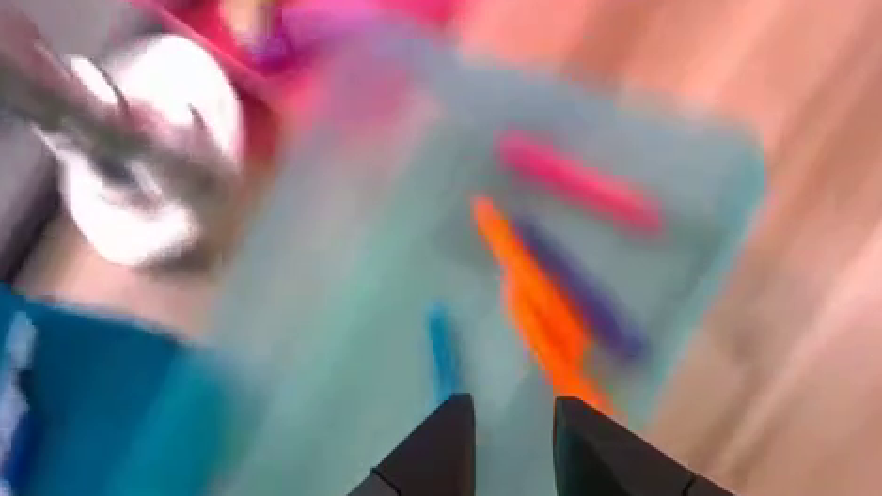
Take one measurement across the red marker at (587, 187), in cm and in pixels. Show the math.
Real span ≈ 8.9 cm
Edges: (499, 143), (662, 225)
Span in pixels = √((662 − 499)² + (225 − 143)²) = 182 px
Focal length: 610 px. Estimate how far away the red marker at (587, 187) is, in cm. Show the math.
Depth = focal length × real span ÷ span in pixels = 610 × 8.9 ÷ 182 = 29.8 cm
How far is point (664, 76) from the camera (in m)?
0.283
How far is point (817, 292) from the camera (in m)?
0.247
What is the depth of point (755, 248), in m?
0.258
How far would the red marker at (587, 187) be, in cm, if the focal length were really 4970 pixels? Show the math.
Depth = focal length × real span ÷ span in pixels = 4970 × 8.9 ÷ 182 = 243.0 cm
